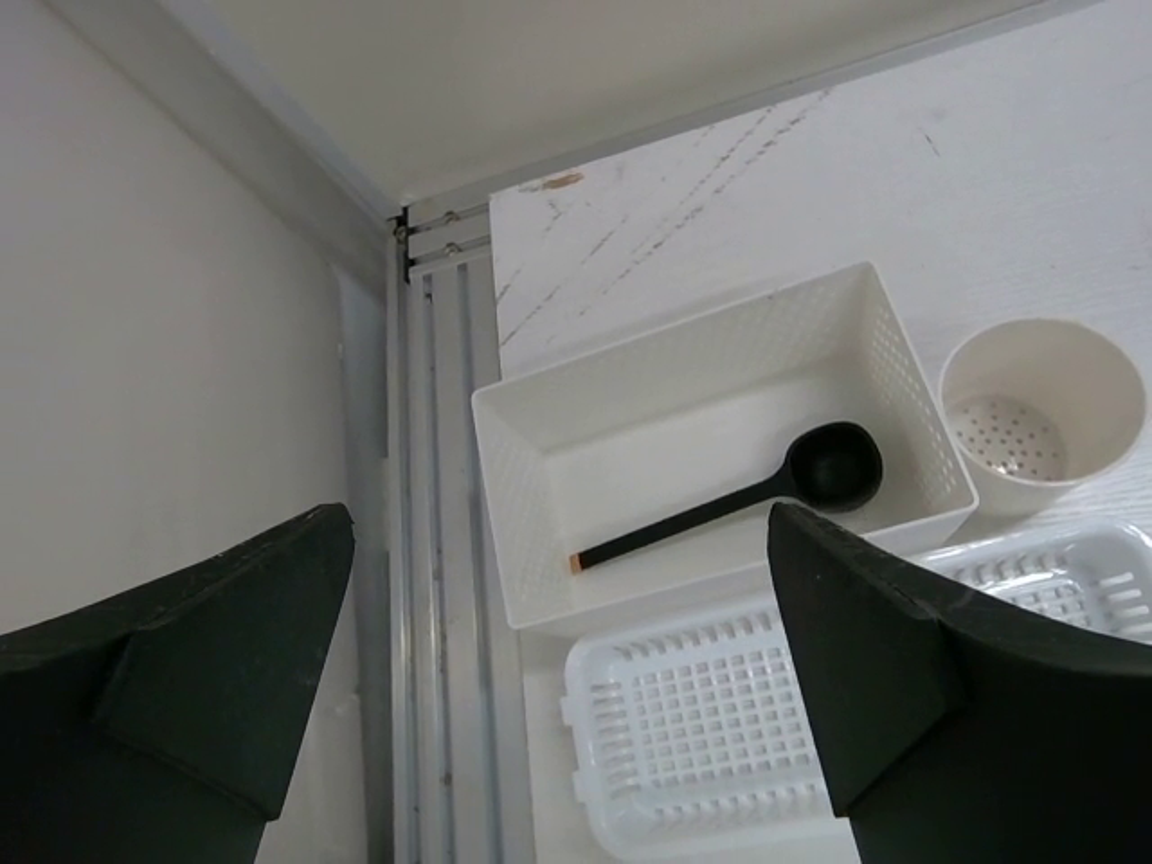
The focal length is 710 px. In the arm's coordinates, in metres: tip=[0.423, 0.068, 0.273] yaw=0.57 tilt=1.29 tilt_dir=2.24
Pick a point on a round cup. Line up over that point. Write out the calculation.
Round cup: pixel (1046, 404)
Going straight down, the gripper lands at: (717, 642)
Error right in the picture ≈ 0.176 m
Error up in the picture ≈ 0.109 m
Picture right, in the arm's axes = (cos(yaw), sin(yaw)) = (cos(0.57), sin(0.57)) = (0.842, 0.540)
Picture up, in the arm's axes = (-sin(yaw), cos(yaw)) = (-0.540, 0.842)
Move = error right · picture right + error up · picture up = 0.176 · (0.842, 0.540) + 0.109 · (-0.540, 0.842) = (0.089, 0.187) m
New position = tip + move = (0.423, 0.068) + (0.089, 0.187) = (0.512, 0.255) m
Length of the move = √(0.089² + 0.187²) = 0.207 m
Lined up before the move (within 0.02 m)? 0.207 ≥ 0.02, so no
